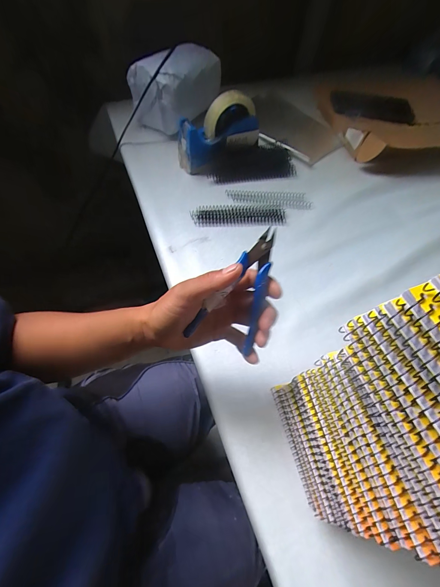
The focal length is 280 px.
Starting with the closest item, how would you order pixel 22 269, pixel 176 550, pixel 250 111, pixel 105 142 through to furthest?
pixel 176 550 → pixel 250 111 → pixel 105 142 → pixel 22 269

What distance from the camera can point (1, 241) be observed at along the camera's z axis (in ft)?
3.35

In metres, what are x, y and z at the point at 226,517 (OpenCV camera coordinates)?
(0.009, 0.341, 0.428)

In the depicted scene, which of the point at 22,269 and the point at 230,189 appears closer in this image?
the point at 230,189

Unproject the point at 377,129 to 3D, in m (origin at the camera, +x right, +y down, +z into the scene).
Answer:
(0.316, -0.329, 0.561)

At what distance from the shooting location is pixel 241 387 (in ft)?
1.22

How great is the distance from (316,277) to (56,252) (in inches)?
40.89

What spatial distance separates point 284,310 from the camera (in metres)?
0.43

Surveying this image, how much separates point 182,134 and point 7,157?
0.61m

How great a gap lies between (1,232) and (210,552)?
1.13 metres

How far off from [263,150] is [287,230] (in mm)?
199

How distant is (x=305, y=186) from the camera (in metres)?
0.56

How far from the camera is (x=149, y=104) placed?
602mm

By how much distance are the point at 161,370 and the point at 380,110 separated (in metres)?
0.69

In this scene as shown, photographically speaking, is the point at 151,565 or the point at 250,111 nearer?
the point at 151,565

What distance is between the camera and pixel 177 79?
0.55m

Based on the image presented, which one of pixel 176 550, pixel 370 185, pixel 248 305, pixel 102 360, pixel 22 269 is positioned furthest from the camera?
pixel 22 269

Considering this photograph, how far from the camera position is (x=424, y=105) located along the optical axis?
2.899ft

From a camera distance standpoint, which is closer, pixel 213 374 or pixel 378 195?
pixel 213 374

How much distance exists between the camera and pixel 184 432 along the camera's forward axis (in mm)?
477

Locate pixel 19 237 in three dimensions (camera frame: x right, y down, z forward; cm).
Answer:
(-73.5, -20.5, 102.5)

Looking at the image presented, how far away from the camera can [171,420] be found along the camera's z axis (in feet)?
1.56

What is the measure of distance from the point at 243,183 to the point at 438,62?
0.77 metres
